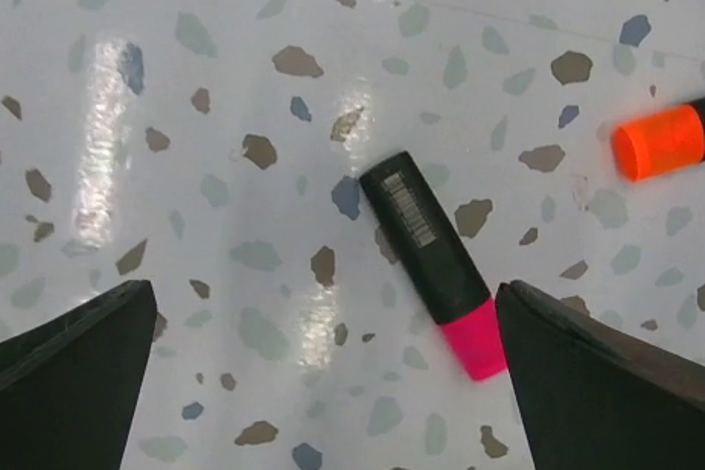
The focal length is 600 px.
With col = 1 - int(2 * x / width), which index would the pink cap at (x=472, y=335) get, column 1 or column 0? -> column 0
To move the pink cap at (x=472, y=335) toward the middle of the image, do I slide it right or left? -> left
